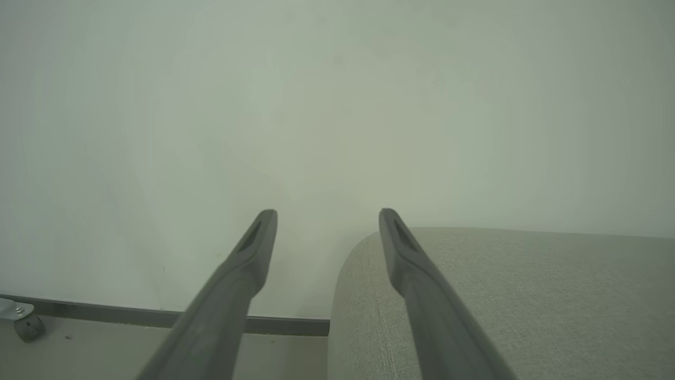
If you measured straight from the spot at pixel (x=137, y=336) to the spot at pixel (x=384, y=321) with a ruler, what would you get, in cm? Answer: 60.8 centimeters
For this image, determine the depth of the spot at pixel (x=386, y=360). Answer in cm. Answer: 22.2 centimeters
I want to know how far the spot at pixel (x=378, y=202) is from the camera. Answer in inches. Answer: 18.1 inches
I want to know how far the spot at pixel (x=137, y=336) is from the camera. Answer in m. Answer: 0.563 meters
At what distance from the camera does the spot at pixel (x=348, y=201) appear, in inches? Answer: 18.2 inches
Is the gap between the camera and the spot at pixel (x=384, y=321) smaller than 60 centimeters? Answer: yep
